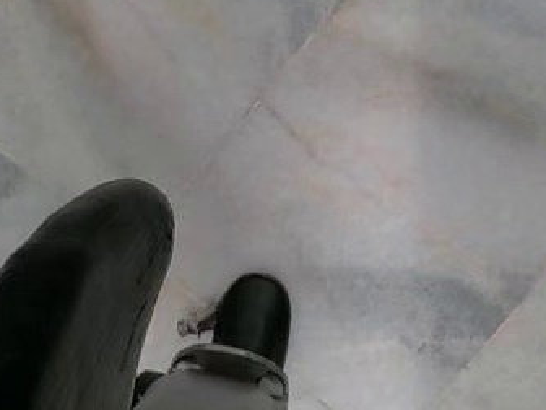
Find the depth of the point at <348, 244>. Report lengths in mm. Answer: 632
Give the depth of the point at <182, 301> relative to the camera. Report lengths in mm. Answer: 637
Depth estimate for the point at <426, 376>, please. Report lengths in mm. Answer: 630
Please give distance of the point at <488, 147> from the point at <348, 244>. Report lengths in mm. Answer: 164
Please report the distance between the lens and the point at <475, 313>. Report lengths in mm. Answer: 628
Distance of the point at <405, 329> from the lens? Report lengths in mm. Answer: 631
